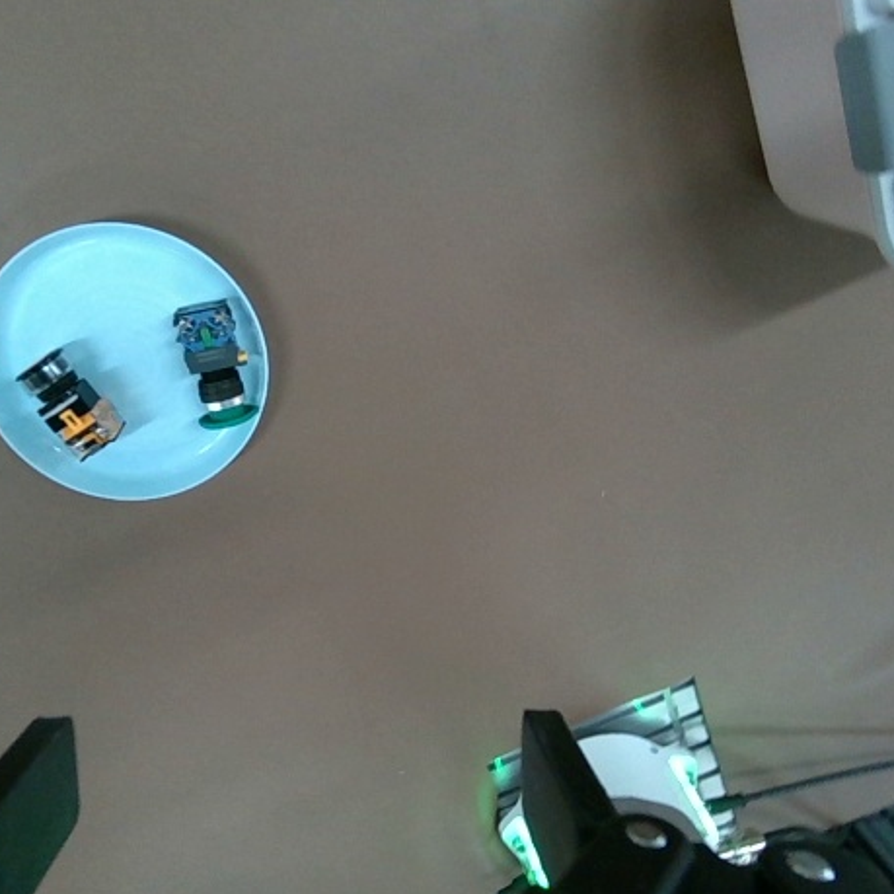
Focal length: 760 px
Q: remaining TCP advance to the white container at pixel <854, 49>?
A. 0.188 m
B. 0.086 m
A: A
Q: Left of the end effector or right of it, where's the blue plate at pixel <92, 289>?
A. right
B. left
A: B
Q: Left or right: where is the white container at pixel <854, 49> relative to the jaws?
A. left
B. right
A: B
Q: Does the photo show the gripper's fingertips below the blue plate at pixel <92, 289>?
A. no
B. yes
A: B
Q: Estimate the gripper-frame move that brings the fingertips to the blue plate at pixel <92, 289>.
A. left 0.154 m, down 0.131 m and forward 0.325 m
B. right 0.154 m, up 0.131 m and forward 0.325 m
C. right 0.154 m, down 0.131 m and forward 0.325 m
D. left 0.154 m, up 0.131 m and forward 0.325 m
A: D
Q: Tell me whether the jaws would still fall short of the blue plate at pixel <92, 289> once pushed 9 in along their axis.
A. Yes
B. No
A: A
